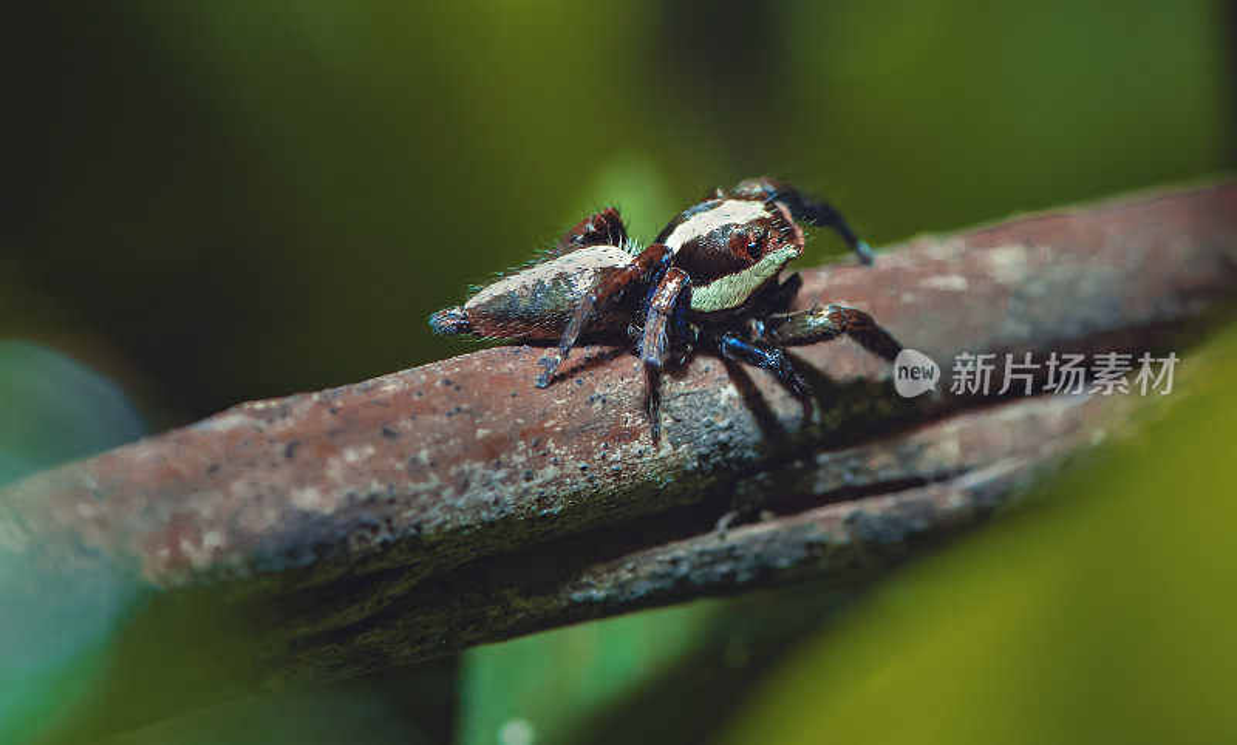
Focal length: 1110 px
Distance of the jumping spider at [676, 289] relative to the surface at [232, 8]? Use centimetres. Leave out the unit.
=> 1.2
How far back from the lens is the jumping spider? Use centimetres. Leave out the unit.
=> 2.4
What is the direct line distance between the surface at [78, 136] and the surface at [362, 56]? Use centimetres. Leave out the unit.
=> 0.6
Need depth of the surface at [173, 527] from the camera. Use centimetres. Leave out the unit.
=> 1.9
